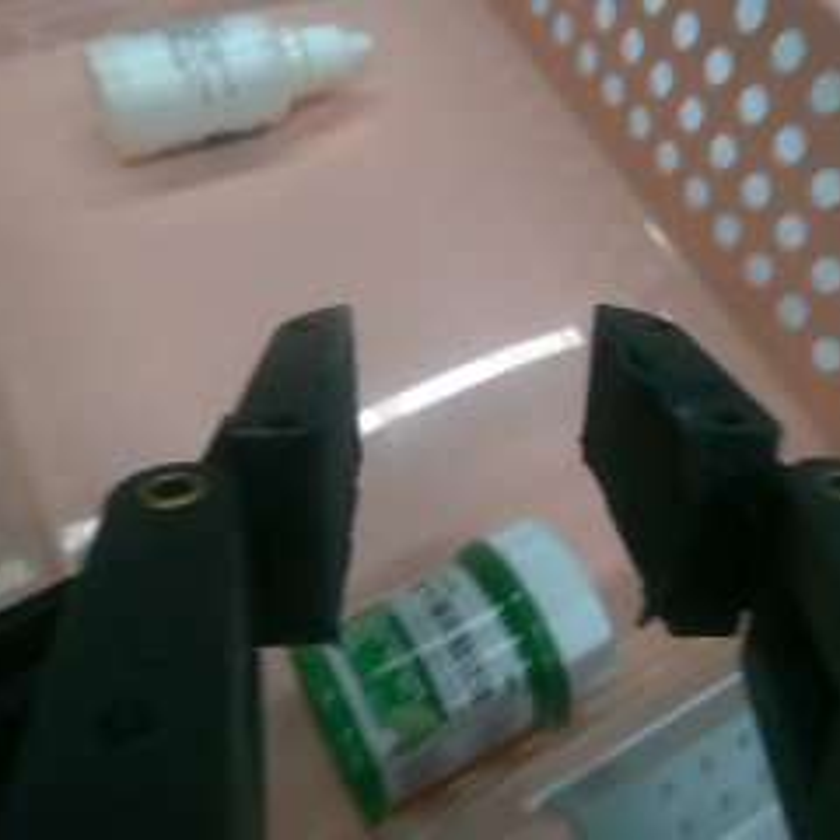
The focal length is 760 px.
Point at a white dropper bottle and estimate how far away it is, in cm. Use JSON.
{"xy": [201, 78], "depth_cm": 20.7}
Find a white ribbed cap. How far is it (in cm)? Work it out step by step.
Position in the image: (530, 547)
Edges: (515, 525), (606, 683)
Span in the image = √((606 - 515)² + (683 - 525)²) = 182 px
Real span ≈ 3.4 cm
Distance = focal length · real span / span in the image = 760 · 3.4 / 182 = 14.2 cm
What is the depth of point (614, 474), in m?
0.10
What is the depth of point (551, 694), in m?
0.14
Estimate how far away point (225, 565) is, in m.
0.07
